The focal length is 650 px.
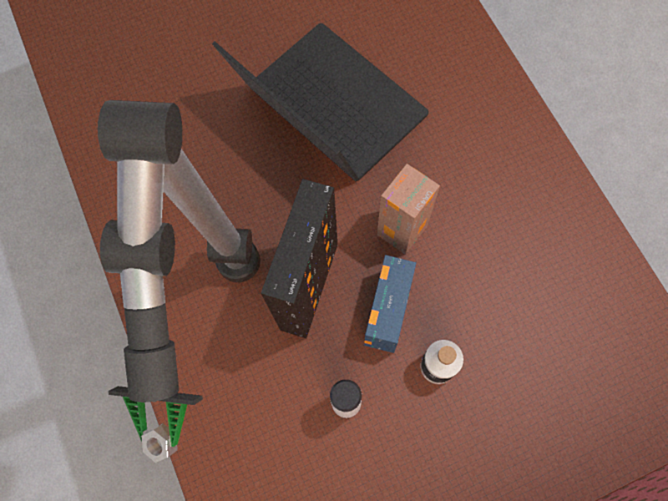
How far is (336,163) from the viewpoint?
4.371 feet

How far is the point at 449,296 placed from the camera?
1.258 meters

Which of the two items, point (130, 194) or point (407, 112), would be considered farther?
point (407, 112)

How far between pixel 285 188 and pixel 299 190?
1.028 feet

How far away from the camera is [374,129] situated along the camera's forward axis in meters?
1.361

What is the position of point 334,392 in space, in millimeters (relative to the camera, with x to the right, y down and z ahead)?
(1, 234, 1075)

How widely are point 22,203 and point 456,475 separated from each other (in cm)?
164.8

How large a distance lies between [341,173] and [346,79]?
0.705ft

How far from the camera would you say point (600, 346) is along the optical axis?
122.0 cm

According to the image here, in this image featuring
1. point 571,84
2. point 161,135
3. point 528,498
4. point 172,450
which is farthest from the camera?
point 571,84

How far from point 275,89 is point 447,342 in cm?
65.5

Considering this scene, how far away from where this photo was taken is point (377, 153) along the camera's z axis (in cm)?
134.5

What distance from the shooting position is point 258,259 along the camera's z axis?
1.260 m

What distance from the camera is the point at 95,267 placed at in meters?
2.040

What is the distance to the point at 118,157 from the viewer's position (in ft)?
2.268

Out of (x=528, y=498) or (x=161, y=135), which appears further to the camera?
(x=528, y=498)

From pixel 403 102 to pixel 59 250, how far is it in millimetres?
1258

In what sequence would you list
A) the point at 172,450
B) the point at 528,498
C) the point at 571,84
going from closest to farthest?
the point at 172,450 → the point at 528,498 → the point at 571,84

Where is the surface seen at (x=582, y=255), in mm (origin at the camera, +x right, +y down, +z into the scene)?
(485, 9, 1277)

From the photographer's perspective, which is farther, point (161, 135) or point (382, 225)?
point (382, 225)

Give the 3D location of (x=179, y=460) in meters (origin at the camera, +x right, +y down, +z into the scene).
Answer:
(-0.278, 0.377, 1.176)

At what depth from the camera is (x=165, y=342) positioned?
2.634 ft

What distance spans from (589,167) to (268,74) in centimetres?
119.1
